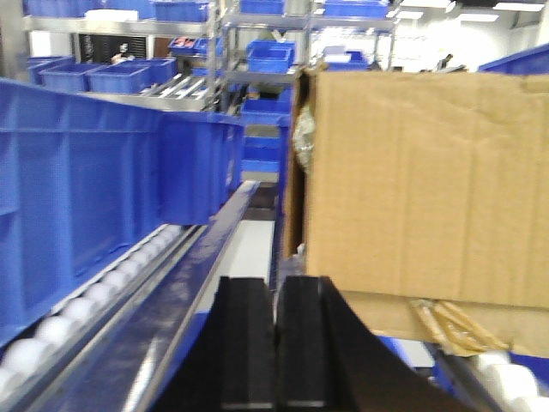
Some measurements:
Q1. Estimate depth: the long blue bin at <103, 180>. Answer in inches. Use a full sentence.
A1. The long blue bin at <103, 180> lies at roughly 16.6 inches from the camera.

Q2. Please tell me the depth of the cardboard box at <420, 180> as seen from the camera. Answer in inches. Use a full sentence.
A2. In this image, the depth of the cardboard box at <420, 180> is roughly 11.9 inches.

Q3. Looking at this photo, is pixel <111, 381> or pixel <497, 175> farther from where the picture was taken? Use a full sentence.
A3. Measured from the camera, the farther of pixel <111, 381> and pixel <497, 175> is pixel <497, 175>.

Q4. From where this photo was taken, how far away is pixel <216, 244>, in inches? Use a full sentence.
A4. The range from the camera to pixel <216, 244> is 18.5 inches.

